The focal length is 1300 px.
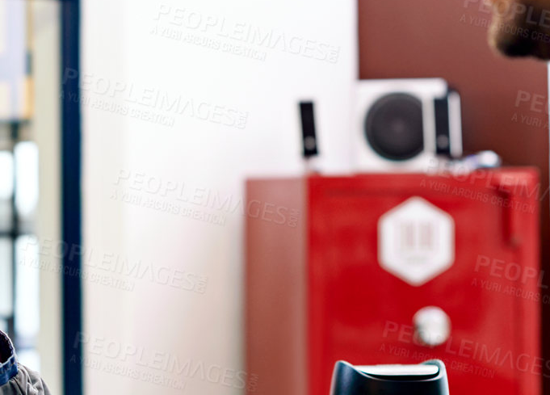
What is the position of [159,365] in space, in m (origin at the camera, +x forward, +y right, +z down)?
(4.93, -0.44, 0.64)

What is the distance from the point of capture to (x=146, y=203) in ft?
16.1

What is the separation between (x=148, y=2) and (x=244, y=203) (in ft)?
2.92

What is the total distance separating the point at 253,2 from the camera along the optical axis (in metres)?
5.19

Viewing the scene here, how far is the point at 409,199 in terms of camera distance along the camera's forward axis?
4.67 meters

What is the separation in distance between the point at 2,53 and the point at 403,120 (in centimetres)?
159

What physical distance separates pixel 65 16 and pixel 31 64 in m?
0.23

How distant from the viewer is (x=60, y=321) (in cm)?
502

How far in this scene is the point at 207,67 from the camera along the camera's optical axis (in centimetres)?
505

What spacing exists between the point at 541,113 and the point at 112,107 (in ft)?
5.46

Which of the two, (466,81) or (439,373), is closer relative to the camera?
(439,373)

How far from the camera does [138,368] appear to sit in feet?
16.0

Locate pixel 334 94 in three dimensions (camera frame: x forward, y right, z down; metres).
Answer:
(5.44, 0.25, -0.43)

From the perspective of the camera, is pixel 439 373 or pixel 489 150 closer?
pixel 439 373

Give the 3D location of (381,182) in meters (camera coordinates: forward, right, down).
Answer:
(4.68, 0.37, -0.06)

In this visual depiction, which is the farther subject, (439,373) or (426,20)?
(426,20)

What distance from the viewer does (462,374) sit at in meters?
4.72

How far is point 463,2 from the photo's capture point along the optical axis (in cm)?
531

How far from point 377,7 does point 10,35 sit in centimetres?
155

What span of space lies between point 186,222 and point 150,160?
29cm

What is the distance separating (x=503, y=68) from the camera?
207 inches
